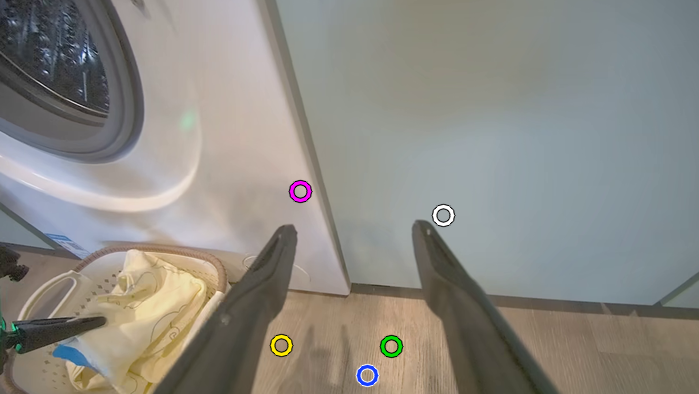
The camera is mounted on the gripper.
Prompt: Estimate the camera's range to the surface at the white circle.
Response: 0.285 m

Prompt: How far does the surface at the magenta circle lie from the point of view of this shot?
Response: 0.295 m

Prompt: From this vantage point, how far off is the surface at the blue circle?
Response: 0.417 m

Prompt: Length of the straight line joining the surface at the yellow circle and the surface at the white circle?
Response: 0.354 m

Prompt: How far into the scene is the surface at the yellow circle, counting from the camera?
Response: 0.462 m

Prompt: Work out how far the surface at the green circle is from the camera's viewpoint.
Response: 0.440 m

